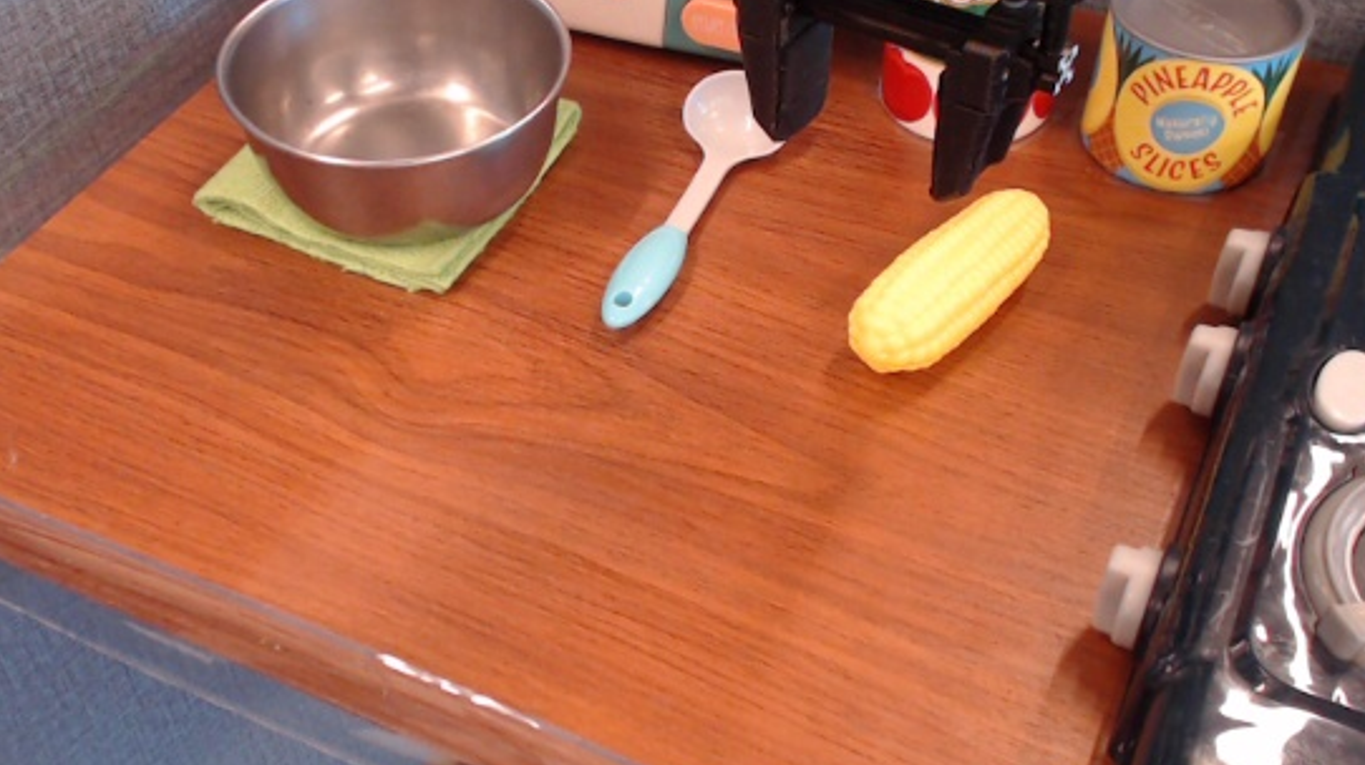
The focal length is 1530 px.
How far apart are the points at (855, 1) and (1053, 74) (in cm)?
5.7
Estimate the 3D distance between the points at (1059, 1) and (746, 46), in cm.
9.1
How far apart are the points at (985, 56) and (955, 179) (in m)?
0.039
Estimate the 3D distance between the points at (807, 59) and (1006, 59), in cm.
7.2
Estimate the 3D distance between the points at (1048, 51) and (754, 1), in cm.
8.0
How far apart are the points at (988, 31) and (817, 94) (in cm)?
7.5
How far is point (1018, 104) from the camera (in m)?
0.404
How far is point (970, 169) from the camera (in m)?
0.398
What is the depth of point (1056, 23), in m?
0.369
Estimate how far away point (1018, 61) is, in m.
0.379
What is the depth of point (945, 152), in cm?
39.8
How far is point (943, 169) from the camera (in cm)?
40.3
